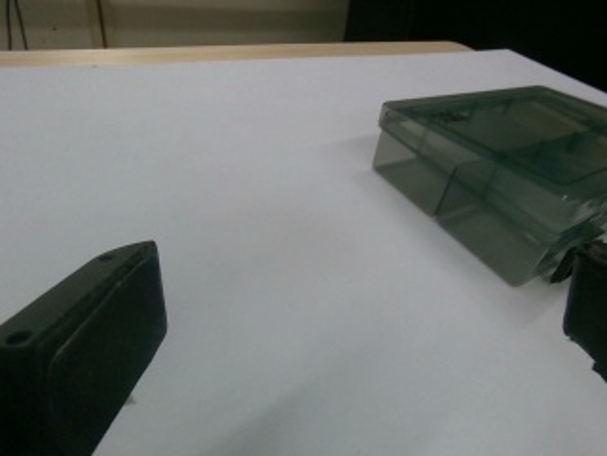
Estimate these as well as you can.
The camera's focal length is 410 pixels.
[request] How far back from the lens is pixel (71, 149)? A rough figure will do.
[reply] 25 cm
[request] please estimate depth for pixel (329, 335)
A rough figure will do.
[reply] 18 cm
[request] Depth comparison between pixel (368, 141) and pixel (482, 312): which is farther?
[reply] pixel (368, 141)
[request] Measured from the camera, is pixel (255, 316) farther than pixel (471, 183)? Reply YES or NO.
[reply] NO
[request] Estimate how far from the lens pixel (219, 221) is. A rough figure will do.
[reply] 22 cm
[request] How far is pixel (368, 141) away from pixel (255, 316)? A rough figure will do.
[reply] 19 cm
